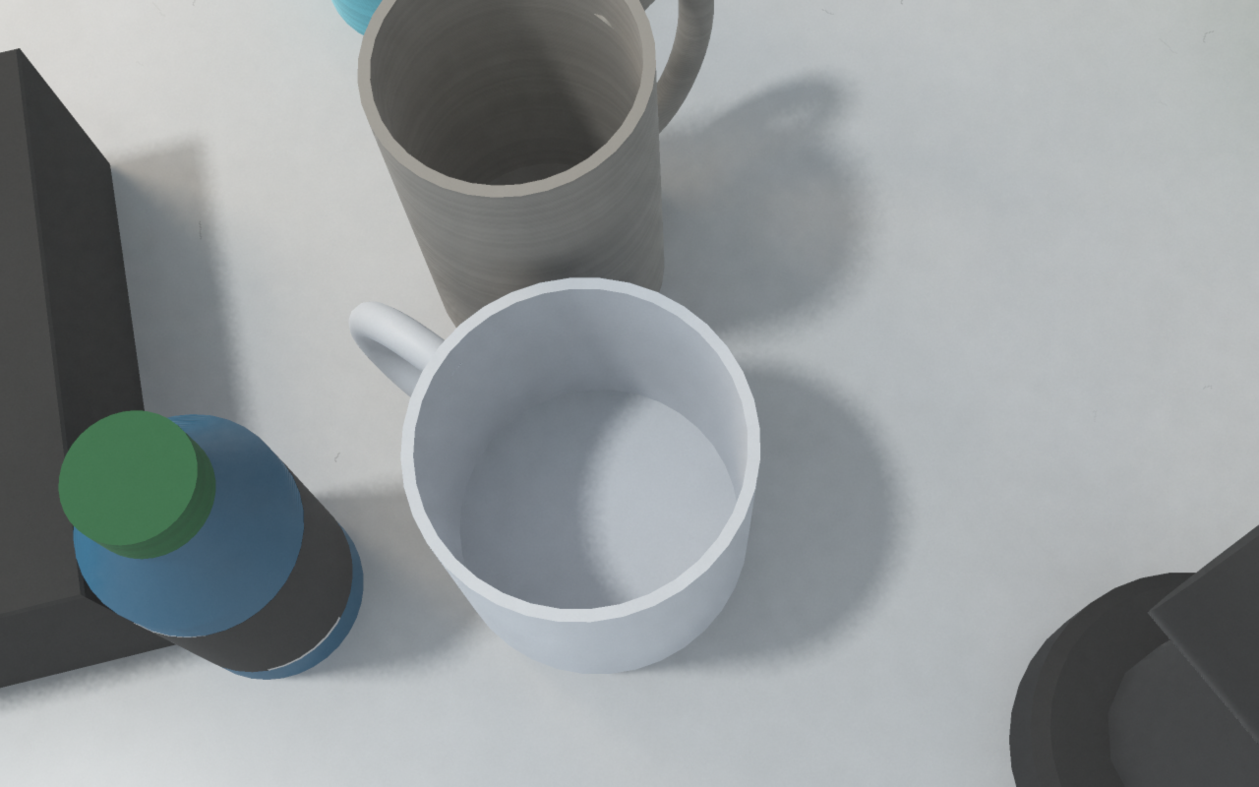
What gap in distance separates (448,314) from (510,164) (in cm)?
5.1

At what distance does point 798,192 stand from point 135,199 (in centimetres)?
21.0

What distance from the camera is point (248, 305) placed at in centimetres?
45.7

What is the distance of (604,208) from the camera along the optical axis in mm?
360

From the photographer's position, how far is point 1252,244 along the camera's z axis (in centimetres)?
45.1

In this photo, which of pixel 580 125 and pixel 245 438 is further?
pixel 580 125

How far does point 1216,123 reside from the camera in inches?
18.29

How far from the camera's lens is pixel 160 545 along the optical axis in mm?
318

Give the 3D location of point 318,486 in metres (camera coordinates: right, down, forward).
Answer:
(-0.092, 0.027, 0.437)

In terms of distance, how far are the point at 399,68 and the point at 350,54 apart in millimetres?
119

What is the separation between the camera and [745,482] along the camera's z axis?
1.147ft

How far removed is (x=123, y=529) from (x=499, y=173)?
19.0 centimetres

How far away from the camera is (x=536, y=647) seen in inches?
15.33

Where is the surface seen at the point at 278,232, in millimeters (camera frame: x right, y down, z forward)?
(-110, -51, 465)

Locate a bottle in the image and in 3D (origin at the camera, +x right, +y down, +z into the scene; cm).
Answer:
(209, 542), at (-9.4, 3.3, 33.1)

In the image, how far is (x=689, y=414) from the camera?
0.43 meters

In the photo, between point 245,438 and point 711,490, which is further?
point 711,490

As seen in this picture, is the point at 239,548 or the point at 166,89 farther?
the point at 166,89
